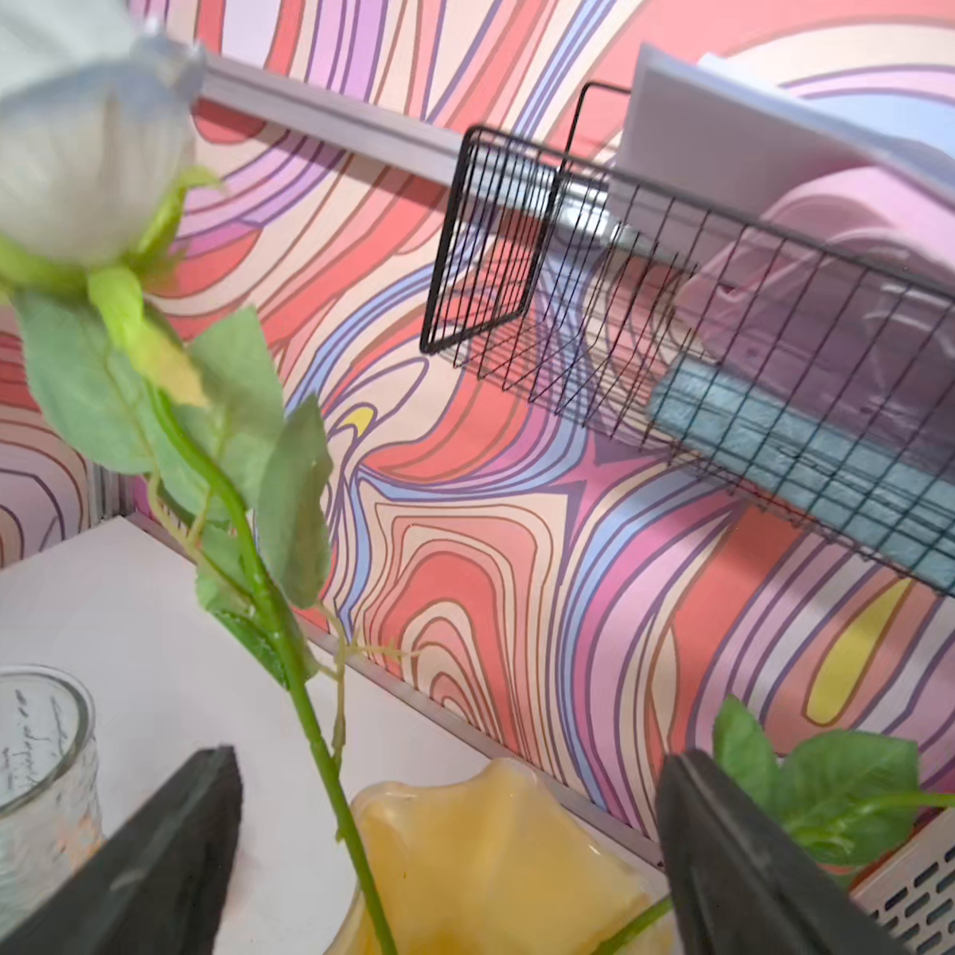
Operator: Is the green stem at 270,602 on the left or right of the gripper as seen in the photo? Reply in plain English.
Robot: Hmm, left.
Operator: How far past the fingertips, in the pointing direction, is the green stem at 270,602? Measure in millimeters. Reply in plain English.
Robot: 65 millimeters.
